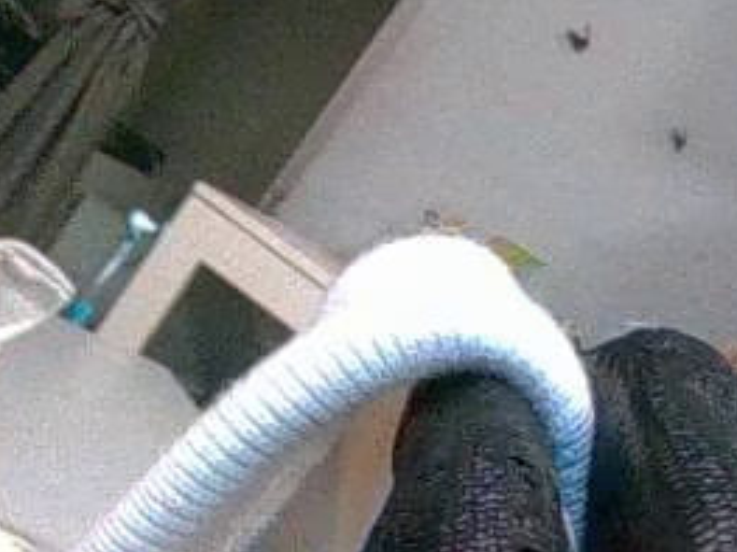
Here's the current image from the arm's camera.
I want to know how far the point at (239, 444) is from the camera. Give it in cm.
About 8.0cm
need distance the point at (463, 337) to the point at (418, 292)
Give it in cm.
About 0.8cm
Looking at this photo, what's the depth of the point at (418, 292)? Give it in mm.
About 86mm
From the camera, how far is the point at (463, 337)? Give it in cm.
About 8.0cm
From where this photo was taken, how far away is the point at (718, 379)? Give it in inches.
About 3.3in
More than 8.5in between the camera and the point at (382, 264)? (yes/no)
No
